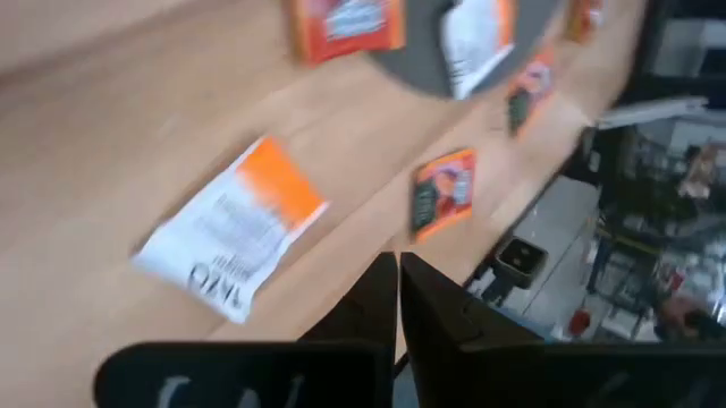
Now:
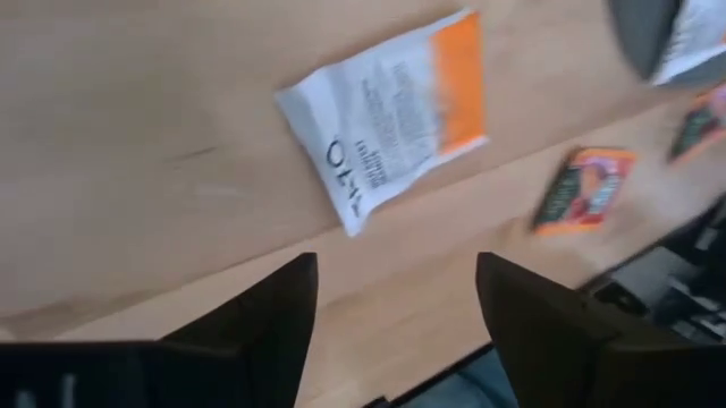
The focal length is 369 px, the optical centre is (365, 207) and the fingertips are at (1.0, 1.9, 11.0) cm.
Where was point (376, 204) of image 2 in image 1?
[255, 288]
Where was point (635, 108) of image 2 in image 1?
[457, 116]
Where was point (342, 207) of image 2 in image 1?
[221, 308]
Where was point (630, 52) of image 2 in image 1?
[425, 89]
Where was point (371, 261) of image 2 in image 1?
[273, 326]
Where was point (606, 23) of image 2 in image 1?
[392, 81]
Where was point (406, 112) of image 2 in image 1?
[245, 222]
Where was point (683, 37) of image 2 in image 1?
[463, 64]
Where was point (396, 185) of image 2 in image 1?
[264, 270]
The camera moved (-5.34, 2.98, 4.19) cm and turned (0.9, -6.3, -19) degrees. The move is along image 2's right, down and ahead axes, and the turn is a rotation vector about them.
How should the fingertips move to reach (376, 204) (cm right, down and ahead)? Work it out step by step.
Same point in image 1: (255, 288)
Lens distortion: small
With the camera's turn undone = (255, 288) rotated by (-0.9, 6.3, 19) degrees = (276, 259)
Parallax in x = 276 - 376 = -100 px
Pixels from centre = 276 - 365 = -89 px
Depth = (focal length * move right - pixels from centre * move ahead) / parallax = (369 * (-5.34) - (-89) * 4.19) / (-100) = (-1970.46 - (-372.91)) / (-100) = -1597.55 / (-100) = 16.0 cm
Right of the camera = (x - centre x) * depth / focal length = (376 - 365) * 16.0 / 369 = 0.5 cm
Down from the camera = (y - centre y) * depth / focal length = (204 - 207) * 16.0 / 369 = -0.1 cm
From the fingertips = (right, down, depth) - fingertips = (0.5, -0.1, 16.0) - (1.0, 1.9, 11.0) = (-0.5, -2.0, 5.0) cm
Would the fingertips close on that exact spot? no
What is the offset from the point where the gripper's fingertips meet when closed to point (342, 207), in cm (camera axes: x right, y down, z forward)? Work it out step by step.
Same point in image 1: (221, 308)
Lens distortion: small
With the camera's turn undone = (221, 308) rotated by (-0.9, 6.3, 19) degrees = (240, 266)
Parallax in x = 240 - 342 = -102 px
Pixels from centre = 240 - 365 = -125 px
Depth = (focal length * move right - pixels from centre * move ahead) / parallax = (369 * (-5.34) - (-125) * 4.19) / (-102) = (-1970.46 - (-523.75)) / (-102) = -1446.71 / (-102) = 14.2 cm
Right of the camera = (x - centre x) * depth / focal length = (342 - 365) * 14.2 / 369 = -0.9 cm
Down from the camera = (y - centre y) * depth / focal length = (207 - 207) * 14.2 / 369 = 0.0 cm
From the fingertips = (right, down, depth) - fingertips = (-0.9, 0.0, 14.2) - (1.0, 1.9, 11.0) = (-1.9, -1.9, 3.2) cm
Would the fingertips close on that exact spot? no
